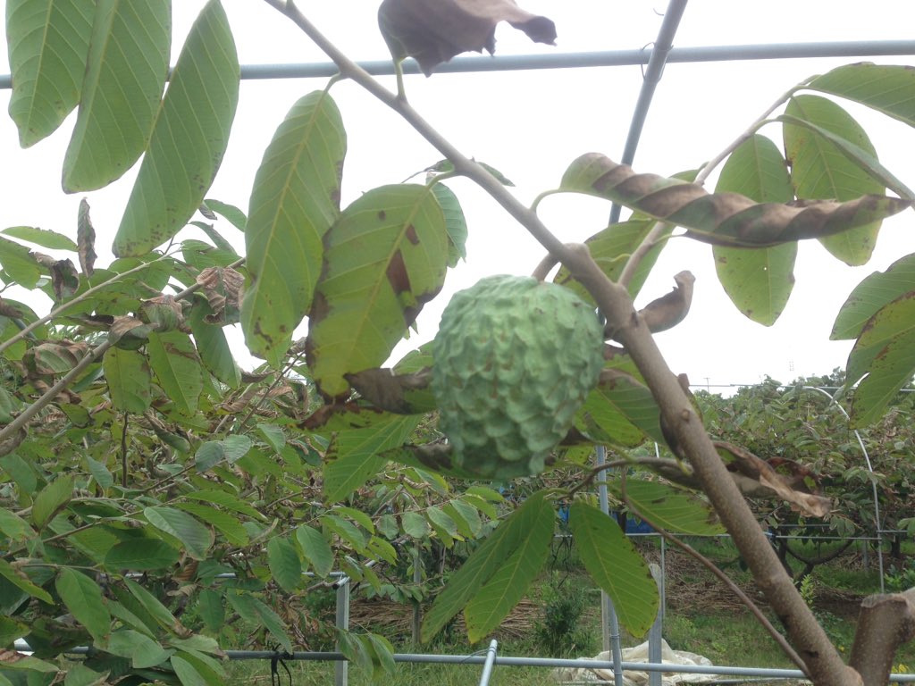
I'd like the real length of the leaf with brown spots @ <291, 223>, please. (in centimetres) Roughly is fine.
16
I'd like the real length of the green leaf @ <724, 206>, please. (in centimetres) Roughly is fine.
17
Looking at the green atemoya fruit @ <512, 372>, how wide is it in centimetres? Roughly is fine.
10
Tell me the distance between the leaf with brown spots @ <291, 223> and the thin twig @ <719, 576>. (in centimetres) Roughly is fine.
32
